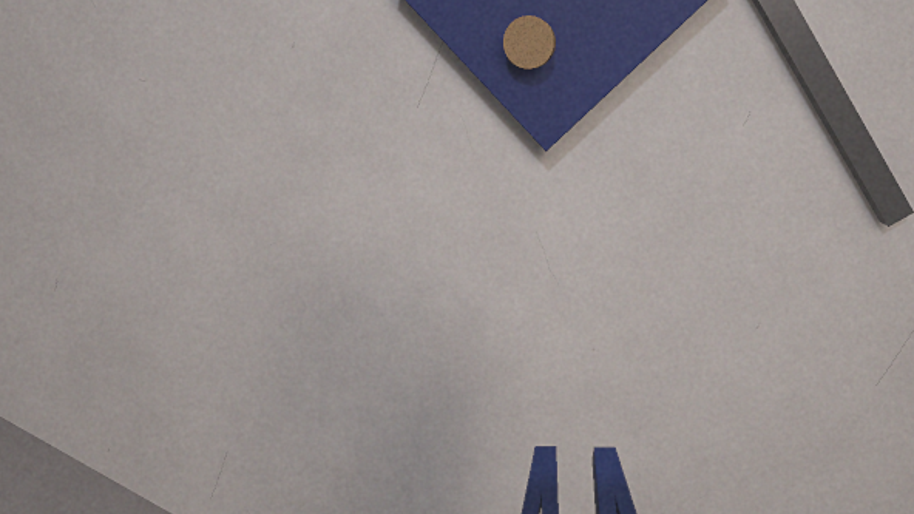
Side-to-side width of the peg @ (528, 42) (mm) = 21
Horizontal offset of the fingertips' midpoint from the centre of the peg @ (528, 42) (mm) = 80
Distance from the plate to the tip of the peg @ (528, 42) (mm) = 14
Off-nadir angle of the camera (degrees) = 20
